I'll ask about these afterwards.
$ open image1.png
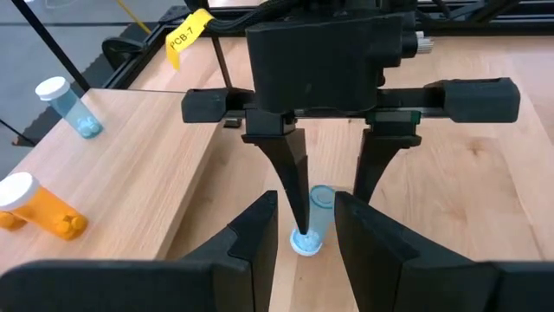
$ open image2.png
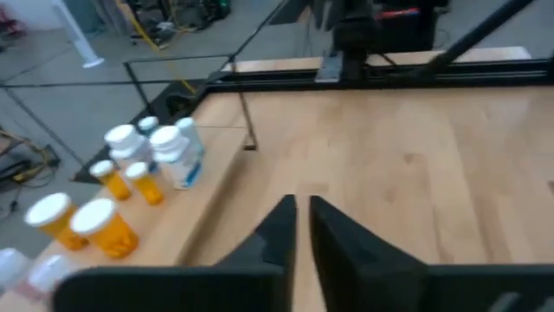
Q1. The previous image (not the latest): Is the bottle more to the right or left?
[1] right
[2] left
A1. [2] left

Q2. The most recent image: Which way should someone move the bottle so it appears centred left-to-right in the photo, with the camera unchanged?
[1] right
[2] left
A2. [1] right

